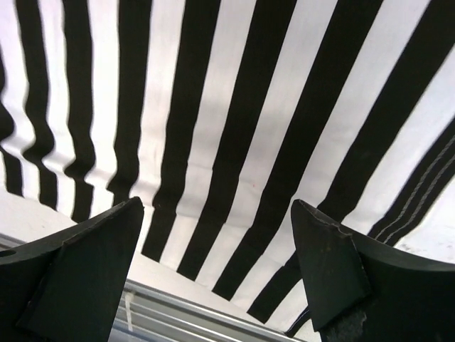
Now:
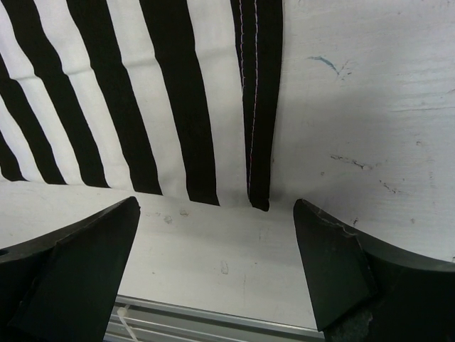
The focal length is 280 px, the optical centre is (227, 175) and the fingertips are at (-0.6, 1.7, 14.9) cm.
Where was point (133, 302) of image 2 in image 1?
[139, 289]
